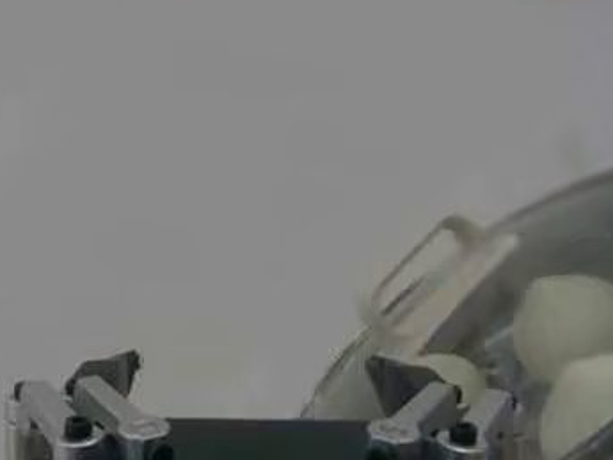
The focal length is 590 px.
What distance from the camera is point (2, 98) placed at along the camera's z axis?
0.628 meters

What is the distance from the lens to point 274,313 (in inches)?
26.95

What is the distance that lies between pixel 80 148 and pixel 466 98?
1.485ft

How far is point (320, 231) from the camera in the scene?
0.699m

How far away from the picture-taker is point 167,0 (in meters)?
0.662

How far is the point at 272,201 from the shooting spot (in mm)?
690

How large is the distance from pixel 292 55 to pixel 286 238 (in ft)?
0.700

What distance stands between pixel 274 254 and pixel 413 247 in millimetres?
164

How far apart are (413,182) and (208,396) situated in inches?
13.72

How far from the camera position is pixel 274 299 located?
0.685 meters

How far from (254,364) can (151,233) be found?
0.633 feet

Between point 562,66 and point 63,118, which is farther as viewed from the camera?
point 562,66

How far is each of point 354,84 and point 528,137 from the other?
0.701 ft

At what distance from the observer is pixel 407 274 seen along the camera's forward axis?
0.711 metres

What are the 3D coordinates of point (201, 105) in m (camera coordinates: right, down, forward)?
(-0.124, -0.146, 0.675)

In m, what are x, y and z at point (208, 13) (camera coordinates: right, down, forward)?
(-0.115, -0.252, 0.668)

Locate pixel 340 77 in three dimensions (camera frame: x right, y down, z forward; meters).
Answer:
(0.038, -0.181, 0.703)

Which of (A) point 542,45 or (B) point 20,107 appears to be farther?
(A) point 542,45

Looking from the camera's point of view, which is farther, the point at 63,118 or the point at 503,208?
the point at 503,208

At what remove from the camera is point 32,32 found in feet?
2.080

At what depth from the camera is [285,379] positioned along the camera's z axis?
68.2cm
